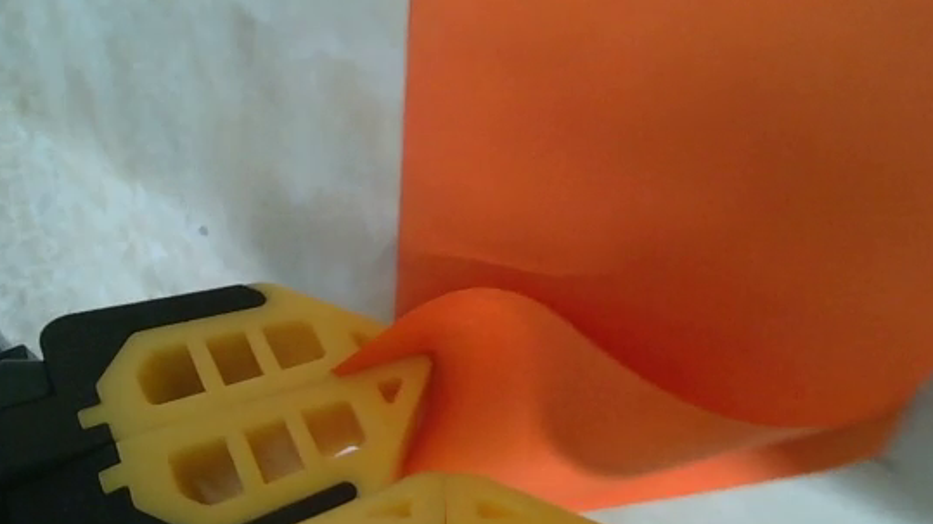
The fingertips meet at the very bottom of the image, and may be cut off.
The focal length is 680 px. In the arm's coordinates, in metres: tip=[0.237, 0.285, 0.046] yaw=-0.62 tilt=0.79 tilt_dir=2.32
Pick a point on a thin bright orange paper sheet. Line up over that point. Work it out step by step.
Thin bright orange paper sheet: at (705, 87)
Where the gripper would land: (572, 422)
Gap right in the picture: about 0.014 m
Gap up in the picture: about 0.056 m
Picture right, in the arm's axes = (cos(yaw), sin(yaw)) = (cos(-0.62), sin(-0.62)) = (0.814, -0.581)
Picture up, in the arm's axes = (-sin(yaw), cos(yaw)) = (0.581, 0.814)
Move = gap right * picture right + gap up * picture up = 0.014 * (0.814, -0.581) + 0.056 * (0.581, 0.814) = (0.044, 0.037) m
New position = tip + move = (0.237, 0.285) + (0.044, 0.037) = (0.281, 0.322) m
Length of the move = sqrt(0.044^2 + 0.037^2) = 0.057 m
Lined up already (within 0.02 m)? 0.057 >= 0.02, so no
